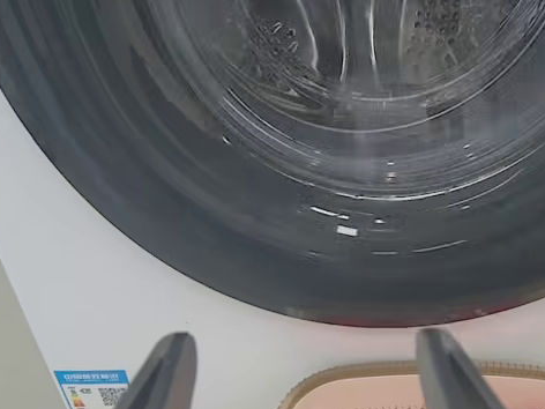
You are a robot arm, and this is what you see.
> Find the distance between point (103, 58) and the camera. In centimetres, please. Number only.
34.5
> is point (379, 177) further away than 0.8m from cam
nope
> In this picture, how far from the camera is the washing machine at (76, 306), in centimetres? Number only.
45.9
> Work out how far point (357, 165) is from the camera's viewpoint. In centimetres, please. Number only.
40.6
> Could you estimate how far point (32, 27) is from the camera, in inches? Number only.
12.3
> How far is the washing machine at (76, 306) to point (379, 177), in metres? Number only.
0.262
